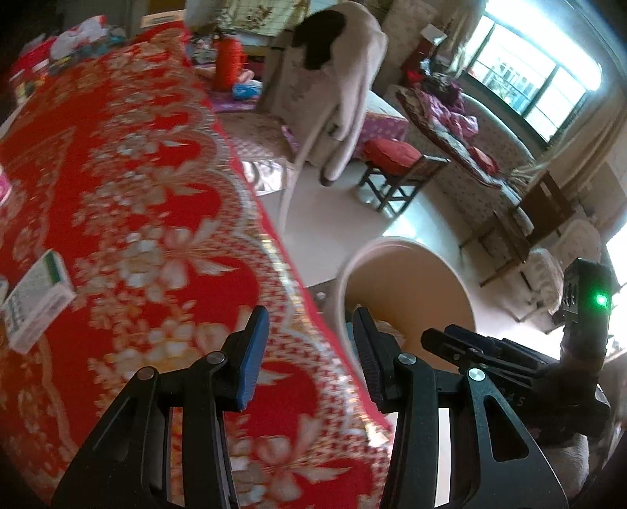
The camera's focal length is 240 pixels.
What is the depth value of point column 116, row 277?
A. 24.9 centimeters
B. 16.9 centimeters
B
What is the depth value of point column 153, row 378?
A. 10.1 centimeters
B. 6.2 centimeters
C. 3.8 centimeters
B
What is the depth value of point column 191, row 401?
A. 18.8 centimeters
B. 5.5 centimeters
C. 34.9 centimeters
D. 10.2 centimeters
B
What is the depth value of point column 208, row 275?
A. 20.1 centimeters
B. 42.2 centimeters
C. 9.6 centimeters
A
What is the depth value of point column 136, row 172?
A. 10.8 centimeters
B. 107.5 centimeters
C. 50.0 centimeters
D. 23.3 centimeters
D
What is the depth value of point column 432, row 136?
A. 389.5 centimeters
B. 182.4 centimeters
B
